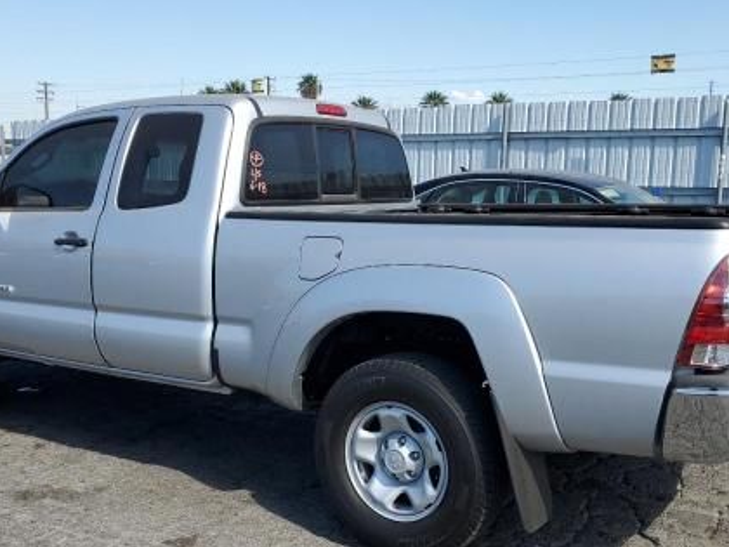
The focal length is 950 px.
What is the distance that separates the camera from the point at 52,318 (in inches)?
207

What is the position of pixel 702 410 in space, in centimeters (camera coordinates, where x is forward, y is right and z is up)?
(335, 119, -49)

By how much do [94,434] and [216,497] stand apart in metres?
1.47

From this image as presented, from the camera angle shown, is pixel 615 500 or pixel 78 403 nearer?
pixel 615 500

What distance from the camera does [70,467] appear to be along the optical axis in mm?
5317

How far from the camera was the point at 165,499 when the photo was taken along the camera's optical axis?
15.8 feet

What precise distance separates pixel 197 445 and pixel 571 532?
7.92ft

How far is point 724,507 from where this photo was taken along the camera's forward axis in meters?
4.78

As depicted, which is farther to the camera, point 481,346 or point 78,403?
point 78,403

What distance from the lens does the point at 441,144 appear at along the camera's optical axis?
17.3 meters

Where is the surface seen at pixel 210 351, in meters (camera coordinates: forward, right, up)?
(4.57, -0.75, -0.38)

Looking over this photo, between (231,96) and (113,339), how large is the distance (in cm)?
141

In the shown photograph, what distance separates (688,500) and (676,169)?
11.3 meters

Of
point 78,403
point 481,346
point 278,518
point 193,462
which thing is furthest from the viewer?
point 78,403

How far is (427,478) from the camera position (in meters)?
4.02

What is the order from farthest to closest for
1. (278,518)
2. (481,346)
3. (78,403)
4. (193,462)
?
(78,403) → (193,462) → (278,518) → (481,346)

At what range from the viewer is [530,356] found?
3618 mm

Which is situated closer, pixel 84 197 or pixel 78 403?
pixel 84 197

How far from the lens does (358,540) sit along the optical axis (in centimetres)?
424

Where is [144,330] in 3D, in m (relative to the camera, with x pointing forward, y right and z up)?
(4.80, -1.12, -0.29)

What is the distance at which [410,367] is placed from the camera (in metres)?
3.98

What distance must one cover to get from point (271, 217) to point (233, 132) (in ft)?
2.06

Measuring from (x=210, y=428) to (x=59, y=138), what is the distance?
2054 millimetres
